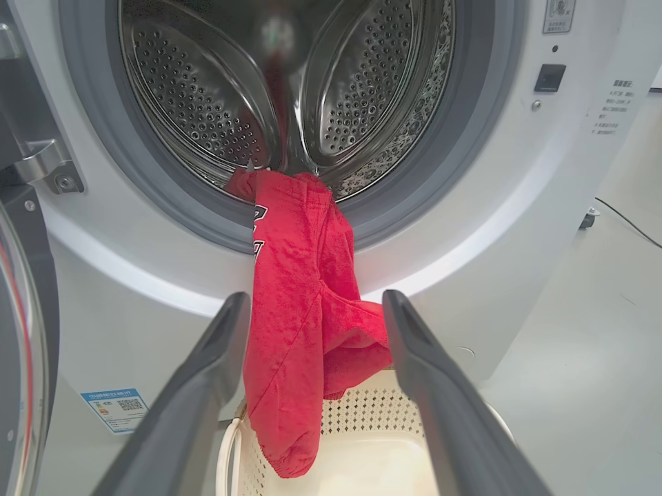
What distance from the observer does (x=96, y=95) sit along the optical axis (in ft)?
0.644

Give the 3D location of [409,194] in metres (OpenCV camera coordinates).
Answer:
(0.071, -0.048, 0.310)

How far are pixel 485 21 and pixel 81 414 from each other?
1.855 ft

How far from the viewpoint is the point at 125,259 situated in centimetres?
25.5

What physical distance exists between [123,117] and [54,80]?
0.039 m

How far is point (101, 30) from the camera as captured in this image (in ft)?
0.599

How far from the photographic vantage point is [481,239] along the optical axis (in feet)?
1.016

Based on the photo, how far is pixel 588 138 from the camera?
259 millimetres

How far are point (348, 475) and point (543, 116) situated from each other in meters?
0.418

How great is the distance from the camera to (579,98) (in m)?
0.250

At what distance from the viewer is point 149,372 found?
1.113 feet

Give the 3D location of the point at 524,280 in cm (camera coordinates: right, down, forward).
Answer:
(18.9, 3.2, 33.6)

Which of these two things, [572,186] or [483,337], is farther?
[483,337]

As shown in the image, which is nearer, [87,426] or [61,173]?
[61,173]

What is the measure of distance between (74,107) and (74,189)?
56 mm

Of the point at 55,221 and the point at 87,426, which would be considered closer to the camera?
the point at 55,221

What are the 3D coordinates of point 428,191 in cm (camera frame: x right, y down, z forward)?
(8.7, -5.0, 30.7)

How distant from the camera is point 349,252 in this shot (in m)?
0.287

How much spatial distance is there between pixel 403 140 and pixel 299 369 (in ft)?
0.744

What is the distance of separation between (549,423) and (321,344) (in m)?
0.510

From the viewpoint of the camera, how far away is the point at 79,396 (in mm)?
354
